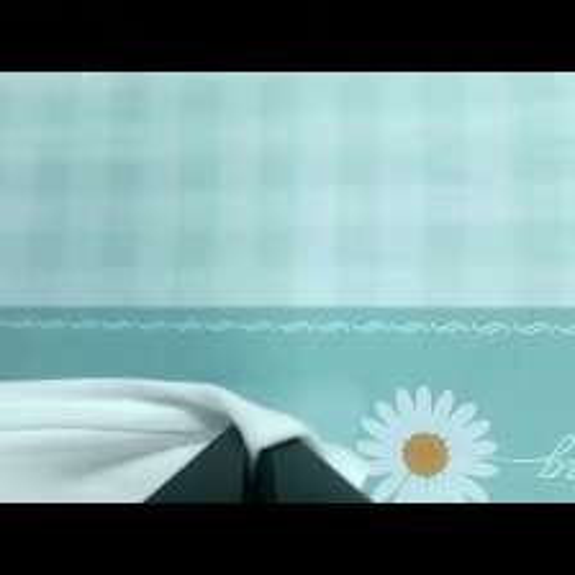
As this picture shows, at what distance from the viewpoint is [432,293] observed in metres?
0.546

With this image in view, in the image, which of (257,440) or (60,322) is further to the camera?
(60,322)

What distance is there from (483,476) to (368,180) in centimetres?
29.2

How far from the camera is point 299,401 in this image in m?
0.554

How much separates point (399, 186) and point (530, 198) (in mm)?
118

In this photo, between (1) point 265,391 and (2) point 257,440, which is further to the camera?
(1) point 265,391

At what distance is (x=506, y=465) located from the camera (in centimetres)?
51.8

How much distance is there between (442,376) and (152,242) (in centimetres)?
30.8

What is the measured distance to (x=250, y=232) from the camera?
579mm

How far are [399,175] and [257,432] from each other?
0.444 metres

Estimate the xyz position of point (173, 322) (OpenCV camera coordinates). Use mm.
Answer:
(-75, 2, 581)

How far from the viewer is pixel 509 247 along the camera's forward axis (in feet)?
1.770

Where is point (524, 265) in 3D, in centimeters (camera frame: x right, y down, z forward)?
(25.0, -4.9, 53.5)

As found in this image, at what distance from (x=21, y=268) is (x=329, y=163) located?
13.09 inches

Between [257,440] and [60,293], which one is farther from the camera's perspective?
[60,293]

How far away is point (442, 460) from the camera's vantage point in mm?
525

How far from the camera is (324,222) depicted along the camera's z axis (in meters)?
0.569

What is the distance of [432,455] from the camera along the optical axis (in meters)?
0.533

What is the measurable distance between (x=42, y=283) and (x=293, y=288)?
0.259 metres

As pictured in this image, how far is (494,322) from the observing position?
53.4 cm

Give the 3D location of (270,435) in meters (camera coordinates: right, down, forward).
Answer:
(0.006, 0.035, 0.177)
